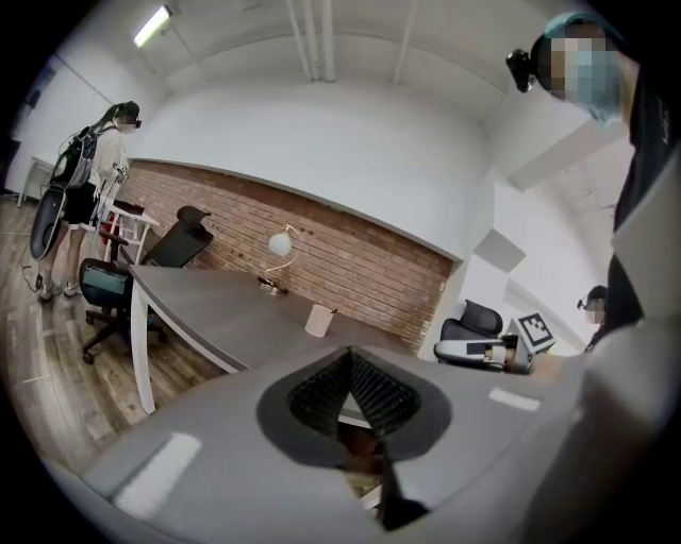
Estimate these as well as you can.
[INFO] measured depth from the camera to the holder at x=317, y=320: 585 mm
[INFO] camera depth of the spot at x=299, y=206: 1129 mm
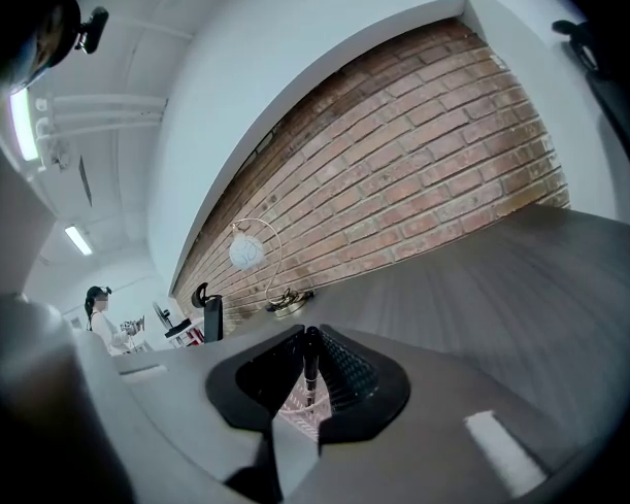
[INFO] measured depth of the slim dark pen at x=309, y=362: 99 mm
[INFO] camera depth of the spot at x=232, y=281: 1070 mm
